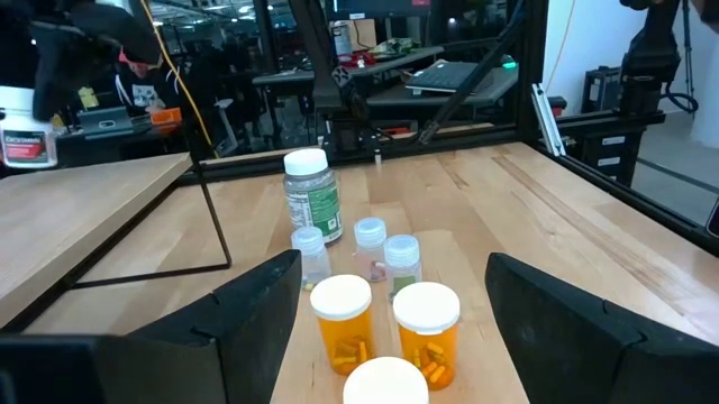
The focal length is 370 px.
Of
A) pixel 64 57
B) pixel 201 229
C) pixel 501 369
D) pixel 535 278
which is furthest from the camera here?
pixel 201 229

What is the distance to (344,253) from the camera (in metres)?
0.429

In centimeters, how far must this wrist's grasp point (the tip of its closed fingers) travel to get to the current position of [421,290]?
15.1

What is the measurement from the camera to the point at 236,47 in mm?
2430

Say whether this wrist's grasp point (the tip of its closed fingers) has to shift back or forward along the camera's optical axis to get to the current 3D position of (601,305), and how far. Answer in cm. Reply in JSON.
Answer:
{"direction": "back", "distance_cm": 4.1}

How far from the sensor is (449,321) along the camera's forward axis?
0.229 m

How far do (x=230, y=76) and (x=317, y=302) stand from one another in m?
2.530

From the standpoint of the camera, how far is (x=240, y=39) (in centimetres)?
243.2

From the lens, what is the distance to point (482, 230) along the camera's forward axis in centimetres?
43.8

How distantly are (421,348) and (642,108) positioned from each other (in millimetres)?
703

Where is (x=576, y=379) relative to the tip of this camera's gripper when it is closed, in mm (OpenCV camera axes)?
(30, 13, -43)

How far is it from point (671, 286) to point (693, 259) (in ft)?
0.190

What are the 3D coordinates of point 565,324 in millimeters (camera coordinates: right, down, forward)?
(39, 23, 70)

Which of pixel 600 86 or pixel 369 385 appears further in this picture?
pixel 600 86

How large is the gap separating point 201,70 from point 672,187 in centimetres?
270.4

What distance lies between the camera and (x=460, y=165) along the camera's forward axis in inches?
25.25

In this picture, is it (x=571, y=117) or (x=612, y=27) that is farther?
(x=612, y=27)

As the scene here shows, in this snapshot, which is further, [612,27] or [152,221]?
[612,27]

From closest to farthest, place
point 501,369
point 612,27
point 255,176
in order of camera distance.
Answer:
point 501,369 < point 255,176 < point 612,27

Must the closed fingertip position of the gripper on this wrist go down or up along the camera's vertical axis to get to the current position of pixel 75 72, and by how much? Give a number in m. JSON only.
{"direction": "up", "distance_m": 0.136}

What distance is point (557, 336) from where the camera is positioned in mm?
72

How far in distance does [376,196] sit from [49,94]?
0.393m

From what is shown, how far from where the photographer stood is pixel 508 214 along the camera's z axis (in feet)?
1.526

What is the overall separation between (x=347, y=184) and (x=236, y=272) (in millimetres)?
259

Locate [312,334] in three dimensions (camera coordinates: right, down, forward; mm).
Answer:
(-43, 112, 315)

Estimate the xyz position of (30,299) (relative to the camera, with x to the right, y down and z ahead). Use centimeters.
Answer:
(-16.4, 4.6, 17.9)

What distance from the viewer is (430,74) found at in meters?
0.990
